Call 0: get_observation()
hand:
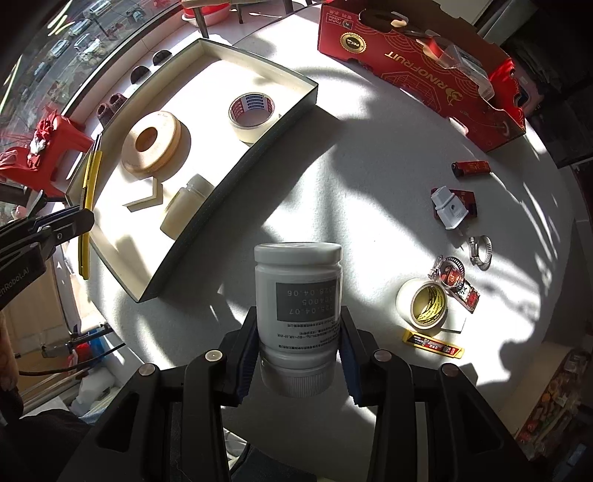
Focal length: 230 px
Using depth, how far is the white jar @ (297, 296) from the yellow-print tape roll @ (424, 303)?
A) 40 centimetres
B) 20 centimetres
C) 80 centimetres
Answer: B)
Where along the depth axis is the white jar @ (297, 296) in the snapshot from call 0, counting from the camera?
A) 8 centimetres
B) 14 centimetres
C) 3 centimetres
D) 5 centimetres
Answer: A)
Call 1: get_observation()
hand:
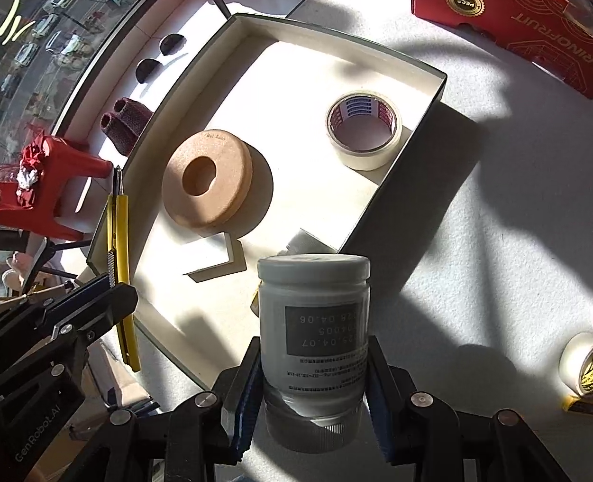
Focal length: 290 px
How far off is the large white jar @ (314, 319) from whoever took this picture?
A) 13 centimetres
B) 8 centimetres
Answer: B)
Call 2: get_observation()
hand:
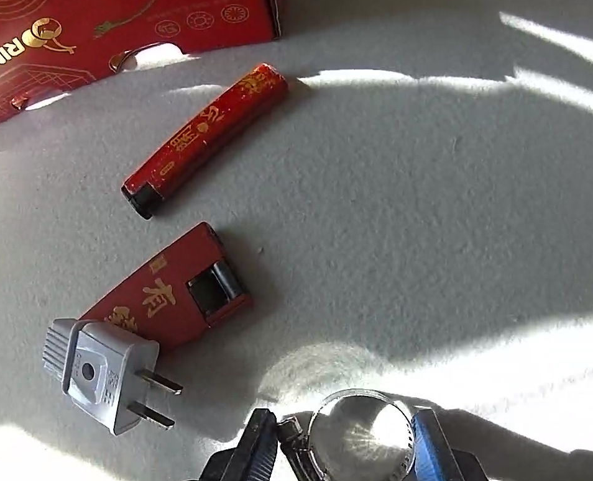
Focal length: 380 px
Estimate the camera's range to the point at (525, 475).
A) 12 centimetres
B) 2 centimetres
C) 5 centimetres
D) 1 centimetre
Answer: A)
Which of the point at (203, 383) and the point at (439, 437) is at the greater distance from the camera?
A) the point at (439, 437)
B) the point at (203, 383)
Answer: B)
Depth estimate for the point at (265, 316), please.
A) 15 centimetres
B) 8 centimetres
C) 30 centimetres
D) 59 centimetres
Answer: A)
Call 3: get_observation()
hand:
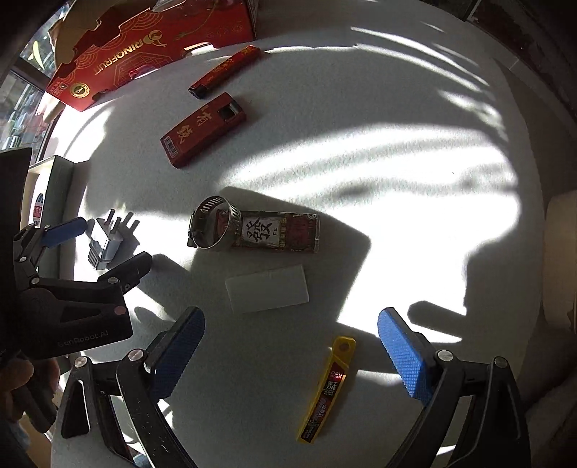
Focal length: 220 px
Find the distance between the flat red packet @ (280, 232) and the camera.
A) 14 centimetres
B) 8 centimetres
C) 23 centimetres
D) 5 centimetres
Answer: A)
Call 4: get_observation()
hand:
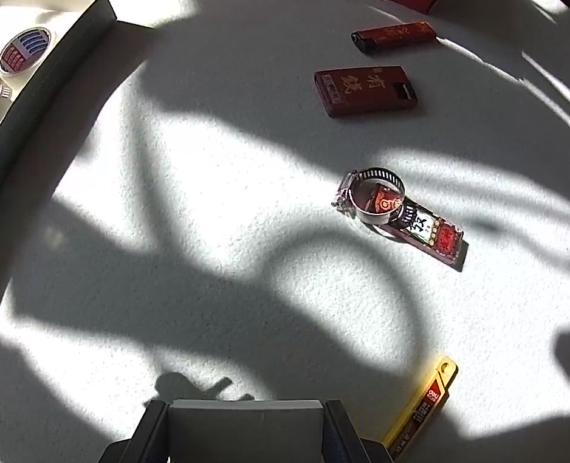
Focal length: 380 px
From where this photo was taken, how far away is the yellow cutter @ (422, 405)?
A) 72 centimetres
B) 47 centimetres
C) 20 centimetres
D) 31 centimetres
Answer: C)
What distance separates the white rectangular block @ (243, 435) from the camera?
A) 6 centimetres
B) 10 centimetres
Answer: B)
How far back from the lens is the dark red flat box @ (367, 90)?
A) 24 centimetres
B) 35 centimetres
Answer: A)
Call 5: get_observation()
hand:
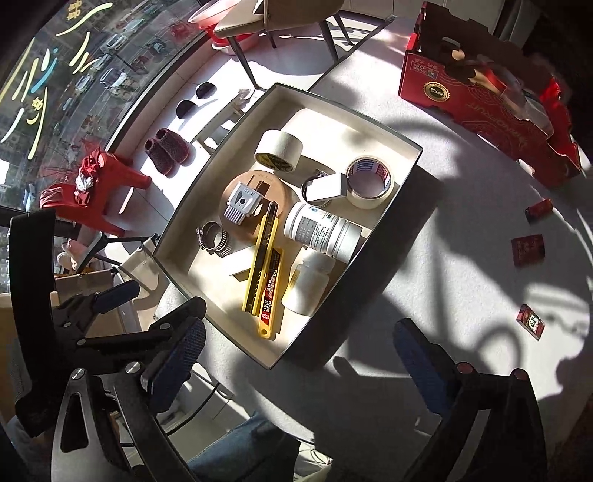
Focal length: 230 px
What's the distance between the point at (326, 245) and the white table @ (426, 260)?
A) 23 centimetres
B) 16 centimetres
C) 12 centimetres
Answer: C)
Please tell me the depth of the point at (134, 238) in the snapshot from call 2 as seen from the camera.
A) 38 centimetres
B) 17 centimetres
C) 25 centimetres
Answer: B)
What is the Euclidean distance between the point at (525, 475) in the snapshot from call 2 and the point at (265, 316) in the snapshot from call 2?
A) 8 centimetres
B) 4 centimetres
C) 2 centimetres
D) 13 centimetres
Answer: D)
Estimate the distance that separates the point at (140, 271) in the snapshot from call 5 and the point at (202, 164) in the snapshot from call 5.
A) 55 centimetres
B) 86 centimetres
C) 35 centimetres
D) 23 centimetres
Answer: A)
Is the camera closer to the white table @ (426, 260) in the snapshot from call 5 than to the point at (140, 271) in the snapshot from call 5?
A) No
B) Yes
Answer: B)
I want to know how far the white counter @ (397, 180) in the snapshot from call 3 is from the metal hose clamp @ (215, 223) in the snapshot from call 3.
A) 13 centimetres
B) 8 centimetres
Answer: A)
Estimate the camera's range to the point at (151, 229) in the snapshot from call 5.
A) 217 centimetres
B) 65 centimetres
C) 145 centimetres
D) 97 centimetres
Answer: D)
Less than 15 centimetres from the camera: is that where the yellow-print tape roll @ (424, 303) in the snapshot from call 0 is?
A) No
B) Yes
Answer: A)
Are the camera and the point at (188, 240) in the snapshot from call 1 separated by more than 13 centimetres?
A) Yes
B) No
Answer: A)
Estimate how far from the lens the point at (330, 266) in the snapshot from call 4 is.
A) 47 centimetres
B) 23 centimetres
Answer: B)
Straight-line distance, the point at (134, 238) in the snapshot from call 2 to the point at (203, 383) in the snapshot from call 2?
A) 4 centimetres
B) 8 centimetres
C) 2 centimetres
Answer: B)
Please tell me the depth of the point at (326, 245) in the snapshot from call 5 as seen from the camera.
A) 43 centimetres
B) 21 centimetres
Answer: B)
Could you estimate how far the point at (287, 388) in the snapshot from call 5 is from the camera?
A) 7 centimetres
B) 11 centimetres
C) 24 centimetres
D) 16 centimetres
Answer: C)
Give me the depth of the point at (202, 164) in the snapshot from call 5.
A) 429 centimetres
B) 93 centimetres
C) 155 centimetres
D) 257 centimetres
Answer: B)
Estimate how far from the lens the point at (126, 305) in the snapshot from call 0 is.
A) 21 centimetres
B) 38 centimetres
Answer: A)
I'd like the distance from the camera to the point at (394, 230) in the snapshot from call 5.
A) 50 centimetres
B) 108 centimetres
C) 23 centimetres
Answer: C)
